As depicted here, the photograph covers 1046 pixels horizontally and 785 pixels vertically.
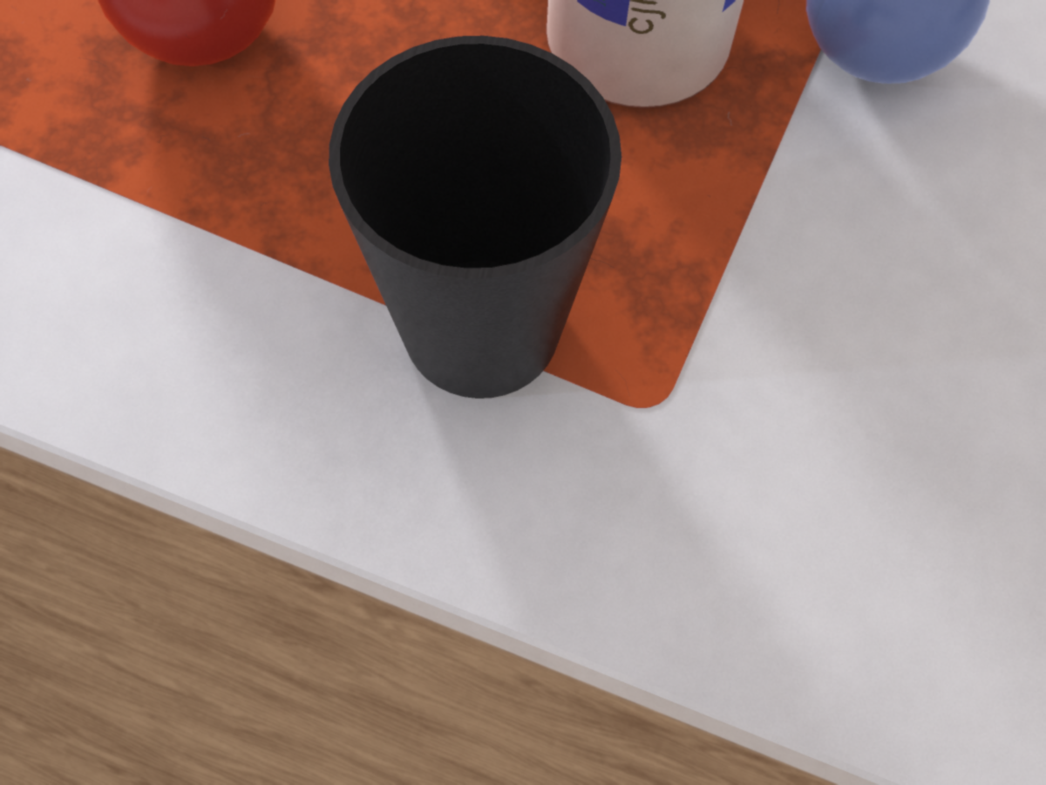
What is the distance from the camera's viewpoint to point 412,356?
38.5 cm

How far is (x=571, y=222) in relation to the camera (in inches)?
14.22

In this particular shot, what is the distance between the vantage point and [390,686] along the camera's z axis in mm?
1270

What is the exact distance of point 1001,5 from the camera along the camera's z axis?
0.47m

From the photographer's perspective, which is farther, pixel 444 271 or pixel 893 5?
pixel 893 5

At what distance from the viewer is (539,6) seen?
1.530ft

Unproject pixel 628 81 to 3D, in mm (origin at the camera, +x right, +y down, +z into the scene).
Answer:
(40, -117, 428)

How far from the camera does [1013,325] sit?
411 mm

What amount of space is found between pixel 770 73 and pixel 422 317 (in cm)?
20.7

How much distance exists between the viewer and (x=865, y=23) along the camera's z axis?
40.9 cm

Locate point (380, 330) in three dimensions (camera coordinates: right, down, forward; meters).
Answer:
(-0.051, -0.022, 0.406)

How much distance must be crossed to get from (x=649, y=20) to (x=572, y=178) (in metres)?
0.09

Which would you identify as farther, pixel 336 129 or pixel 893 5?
pixel 893 5

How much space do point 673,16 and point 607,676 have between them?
0.23 meters

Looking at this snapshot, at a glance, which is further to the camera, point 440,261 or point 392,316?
point 440,261

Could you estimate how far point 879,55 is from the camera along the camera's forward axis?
0.41 meters

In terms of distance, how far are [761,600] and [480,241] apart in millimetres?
156
